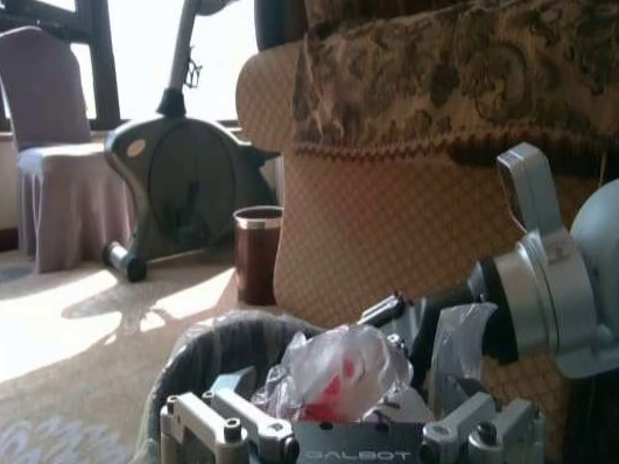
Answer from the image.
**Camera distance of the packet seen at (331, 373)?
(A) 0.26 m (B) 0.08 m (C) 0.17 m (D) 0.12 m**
(A) 0.26 m

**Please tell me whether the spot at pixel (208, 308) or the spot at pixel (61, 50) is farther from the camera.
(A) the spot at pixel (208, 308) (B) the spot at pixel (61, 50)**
(B) the spot at pixel (61, 50)

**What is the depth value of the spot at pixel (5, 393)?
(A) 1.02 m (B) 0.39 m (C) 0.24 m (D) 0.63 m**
(A) 1.02 m

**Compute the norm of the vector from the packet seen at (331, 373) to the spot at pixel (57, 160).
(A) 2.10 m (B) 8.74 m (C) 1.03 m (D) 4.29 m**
(A) 2.10 m

